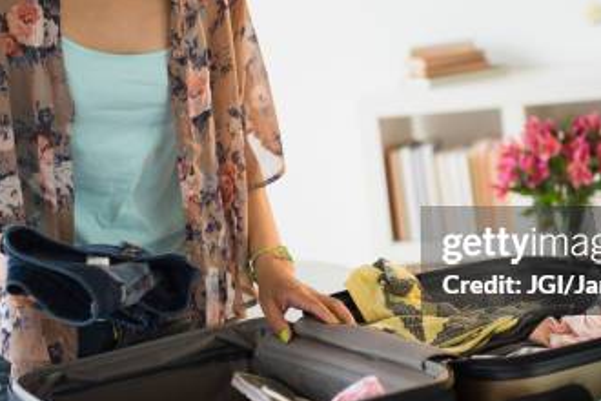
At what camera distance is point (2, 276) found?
5.00ft

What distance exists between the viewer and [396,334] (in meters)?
1.53

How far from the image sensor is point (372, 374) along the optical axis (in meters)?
1.40

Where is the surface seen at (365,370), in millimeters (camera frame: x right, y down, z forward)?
(67, 175, 1417)

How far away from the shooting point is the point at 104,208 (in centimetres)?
165

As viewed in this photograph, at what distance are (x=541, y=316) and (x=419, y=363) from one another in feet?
0.85

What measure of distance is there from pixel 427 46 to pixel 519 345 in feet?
8.55

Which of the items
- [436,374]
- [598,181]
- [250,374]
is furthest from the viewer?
[598,181]

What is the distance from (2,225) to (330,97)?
8.59ft

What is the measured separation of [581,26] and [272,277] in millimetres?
2409

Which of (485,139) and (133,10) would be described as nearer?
(133,10)

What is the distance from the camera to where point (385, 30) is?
4075 mm

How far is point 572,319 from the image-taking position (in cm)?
151

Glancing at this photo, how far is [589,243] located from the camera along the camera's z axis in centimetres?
175

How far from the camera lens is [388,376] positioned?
1370mm

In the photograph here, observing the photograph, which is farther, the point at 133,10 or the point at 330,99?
the point at 330,99

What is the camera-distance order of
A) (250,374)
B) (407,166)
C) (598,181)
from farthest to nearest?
(407,166) → (598,181) → (250,374)

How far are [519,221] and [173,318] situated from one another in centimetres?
206

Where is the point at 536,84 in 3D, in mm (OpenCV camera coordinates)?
(624, -306, 3598)

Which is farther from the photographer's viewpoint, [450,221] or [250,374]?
[450,221]

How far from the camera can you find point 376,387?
1.32 metres

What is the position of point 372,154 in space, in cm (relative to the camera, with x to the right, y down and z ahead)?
(20, -13, 378)

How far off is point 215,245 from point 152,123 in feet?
0.56
